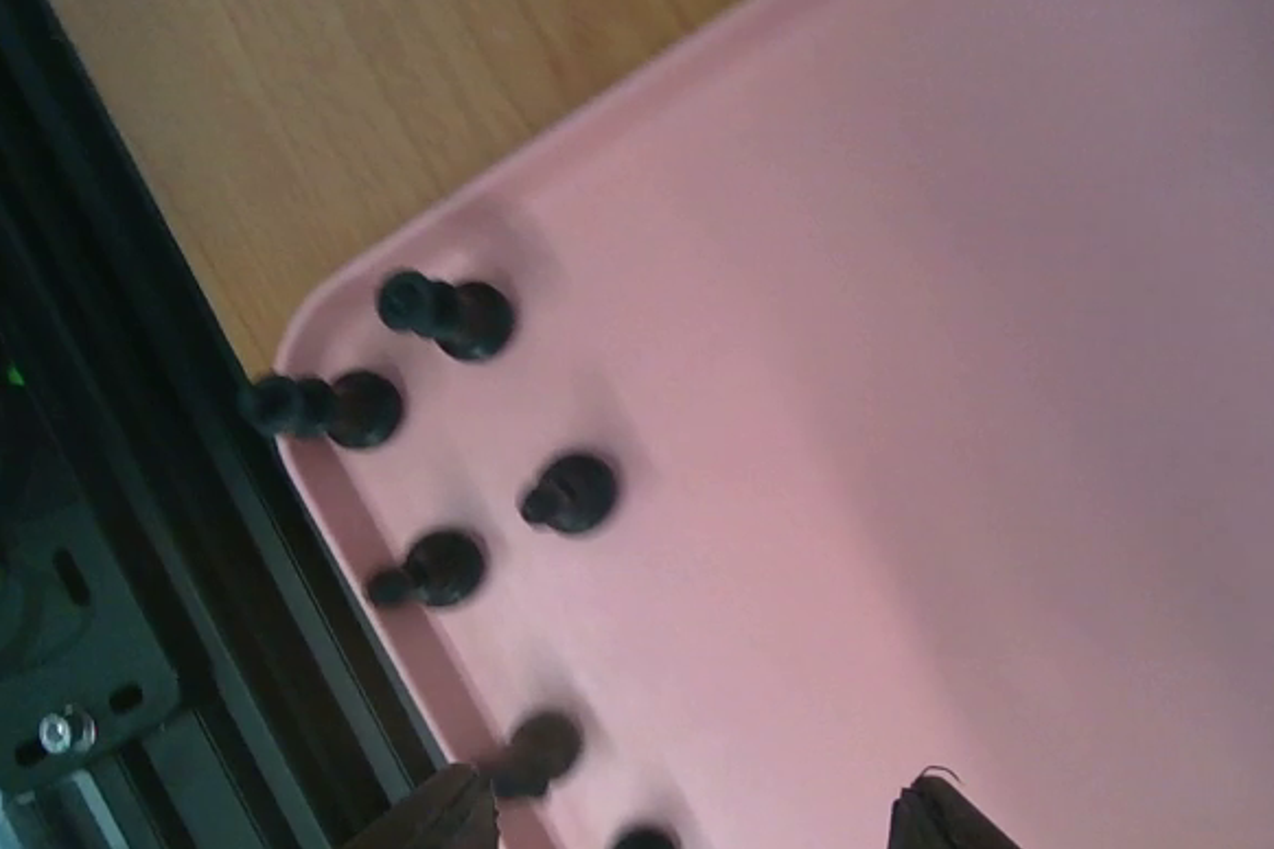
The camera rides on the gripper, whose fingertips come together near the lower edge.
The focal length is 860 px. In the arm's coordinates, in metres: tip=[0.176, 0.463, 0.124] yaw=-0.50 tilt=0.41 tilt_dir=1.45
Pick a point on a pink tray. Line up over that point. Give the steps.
Pink tray: pixel (964, 309)
Spot straight below the gripper: (775, 633)
Offset right in the picture ≈ 0.040 m
Offset up in the picture ≈ 0.072 m
Picture right, in the arm's axes = (cos(yaw), sin(yaw)) = (cos(-0.50), sin(-0.50)) = (0.878, -0.479)
Picture up, in the arm's axes = (-sin(yaw), cos(yaw)) = (0.479, 0.878)
Move = offset right × picture right + offset up × picture up = 0.040 × (0.878, -0.479) + 0.072 × (0.479, 0.878) = (0.070, 0.044) m
New position = tip + move = (0.176, 0.463) + (0.070, 0.044) = (0.246, 0.507) m
Length of the move = √(0.070² + 0.044²) = 0.083 m
Already lined up (within 0.02 m)? 0.083 ≥ 0.02, so no
